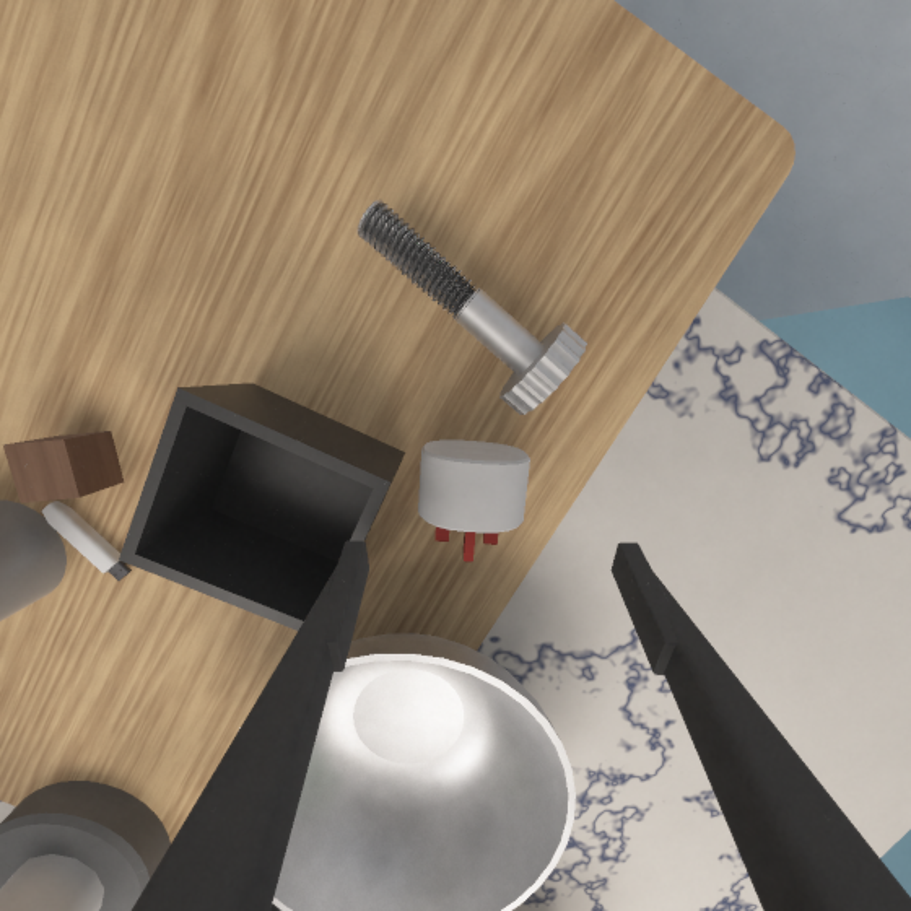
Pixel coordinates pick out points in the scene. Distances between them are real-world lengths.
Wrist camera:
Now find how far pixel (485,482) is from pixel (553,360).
Roughly 0.05 m

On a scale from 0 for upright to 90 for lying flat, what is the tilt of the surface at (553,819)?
Roughly 12 deg

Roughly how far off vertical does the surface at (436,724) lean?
Roughly 90 deg

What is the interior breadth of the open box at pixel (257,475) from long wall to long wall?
Roughly 0.06 m

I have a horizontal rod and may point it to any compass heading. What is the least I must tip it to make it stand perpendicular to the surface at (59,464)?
Roughly 90 deg

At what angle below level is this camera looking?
Roughly 78 deg

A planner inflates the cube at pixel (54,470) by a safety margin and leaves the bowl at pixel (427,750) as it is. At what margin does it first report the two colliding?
Roughly 0.11 m

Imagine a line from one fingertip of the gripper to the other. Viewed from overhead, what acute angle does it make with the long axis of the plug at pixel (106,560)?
Roughly 51 deg

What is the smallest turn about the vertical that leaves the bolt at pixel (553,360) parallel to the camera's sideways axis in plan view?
Roughly 40 deg

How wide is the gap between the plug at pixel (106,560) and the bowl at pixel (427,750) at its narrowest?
Roughly 0.09 m

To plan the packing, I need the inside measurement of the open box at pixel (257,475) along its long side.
Roughly 0.07 m

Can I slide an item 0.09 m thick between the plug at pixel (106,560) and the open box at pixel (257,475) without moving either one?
No

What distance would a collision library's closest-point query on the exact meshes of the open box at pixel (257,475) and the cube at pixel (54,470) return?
Roughly 0.04 m

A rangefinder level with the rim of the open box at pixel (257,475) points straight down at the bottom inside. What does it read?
Roughly 0.05 m

